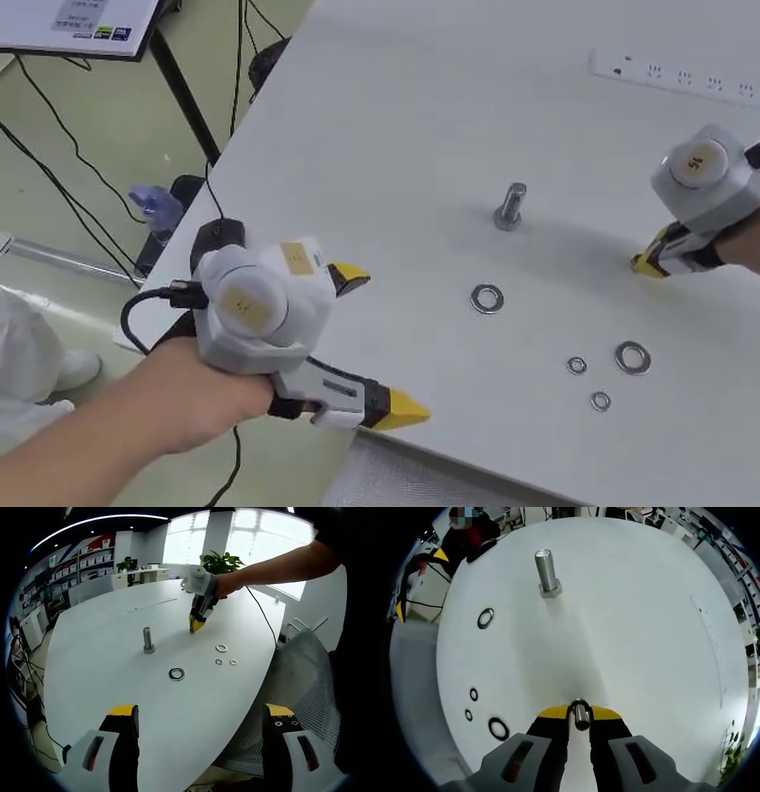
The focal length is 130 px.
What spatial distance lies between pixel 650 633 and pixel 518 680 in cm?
18.2

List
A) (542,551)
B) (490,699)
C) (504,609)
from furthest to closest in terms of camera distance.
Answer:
(504,609) → (490,699) → (542,551)

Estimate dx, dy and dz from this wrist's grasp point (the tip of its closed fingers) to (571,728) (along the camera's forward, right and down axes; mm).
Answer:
(0, -8, 25)

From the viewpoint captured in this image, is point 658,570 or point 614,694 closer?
point 614,694

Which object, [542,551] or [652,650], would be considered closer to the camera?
[542,551]

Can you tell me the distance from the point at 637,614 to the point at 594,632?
7.3 centimetres

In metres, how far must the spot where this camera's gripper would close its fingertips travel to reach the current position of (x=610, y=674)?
0.054

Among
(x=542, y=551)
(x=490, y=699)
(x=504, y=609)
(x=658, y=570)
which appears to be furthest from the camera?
(x=658, y=570)

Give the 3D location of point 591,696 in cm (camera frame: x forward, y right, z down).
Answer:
(13.4, 1.9, 4.9)

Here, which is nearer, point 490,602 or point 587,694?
point 587,694

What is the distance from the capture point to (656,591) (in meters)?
0.170

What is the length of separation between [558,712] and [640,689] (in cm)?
10.5

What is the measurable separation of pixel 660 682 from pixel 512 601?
239 millimetres

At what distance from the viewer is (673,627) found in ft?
0.509

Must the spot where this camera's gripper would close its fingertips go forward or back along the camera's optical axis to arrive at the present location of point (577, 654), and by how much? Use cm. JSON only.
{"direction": "forward", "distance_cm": 1.9}

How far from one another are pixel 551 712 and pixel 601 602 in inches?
5.70

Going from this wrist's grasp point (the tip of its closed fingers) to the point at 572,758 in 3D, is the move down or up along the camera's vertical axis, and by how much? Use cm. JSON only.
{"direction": "down", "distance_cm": 7.0}

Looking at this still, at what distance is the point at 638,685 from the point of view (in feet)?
0.448

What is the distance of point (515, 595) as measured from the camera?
0.164 m

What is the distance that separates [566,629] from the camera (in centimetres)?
15.1

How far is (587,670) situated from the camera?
0.461ft

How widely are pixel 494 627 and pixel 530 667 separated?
0.083 metres

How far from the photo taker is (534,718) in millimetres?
128

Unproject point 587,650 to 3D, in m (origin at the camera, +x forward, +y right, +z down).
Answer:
(0.146, 0.015, -0.003)

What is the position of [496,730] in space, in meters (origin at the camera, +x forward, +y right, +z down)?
(0.121, -0.104, 0.105)

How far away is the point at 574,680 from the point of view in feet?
0.454

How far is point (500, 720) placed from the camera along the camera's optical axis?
0.125 metres
